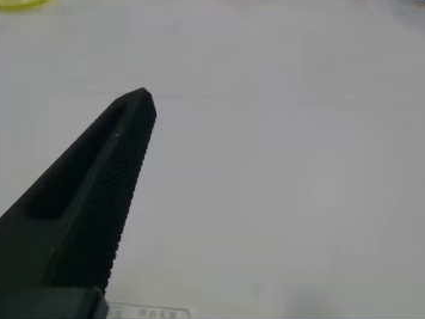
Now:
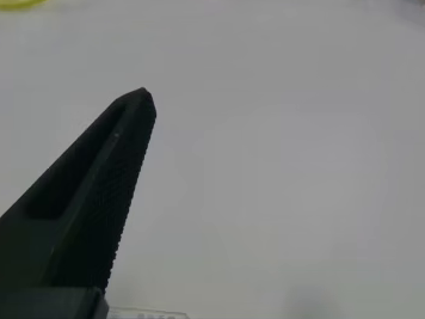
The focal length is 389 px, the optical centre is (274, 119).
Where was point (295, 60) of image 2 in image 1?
[295, 61]
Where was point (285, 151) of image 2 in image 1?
[285, 150]
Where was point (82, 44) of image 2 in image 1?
[84, 45]
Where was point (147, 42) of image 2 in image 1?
[148, 43]
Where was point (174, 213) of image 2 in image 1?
[176, 211]
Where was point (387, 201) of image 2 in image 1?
[386, 200]
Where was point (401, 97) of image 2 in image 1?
[400, 98]
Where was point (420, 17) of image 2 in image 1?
[419, 19]
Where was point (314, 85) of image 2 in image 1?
[314, 86]
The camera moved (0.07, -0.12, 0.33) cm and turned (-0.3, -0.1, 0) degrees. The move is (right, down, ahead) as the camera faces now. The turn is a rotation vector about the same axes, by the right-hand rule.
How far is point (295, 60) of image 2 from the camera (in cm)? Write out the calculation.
In image 1: (295, 61)
Lens distortion: small
With the camera's turn undone = (295, 61) rotated by (0.3, 0.1, 0) degrees = (296, 59)
Disparity in x = 296 − 295 = 1 px, too small to triangulate
Depth ≈ 37.6 cm
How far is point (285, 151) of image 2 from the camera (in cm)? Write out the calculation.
In image 1: (285, 150)
Lens distortion: small
With the camera's turn undone = (285, 150) rotated by (0.3, 0.1, 0) degrees = (286, 148)
Disparity in y = 148 − 151 = -3 px, too small to triangulate
Depth ≈ 29.2 cm
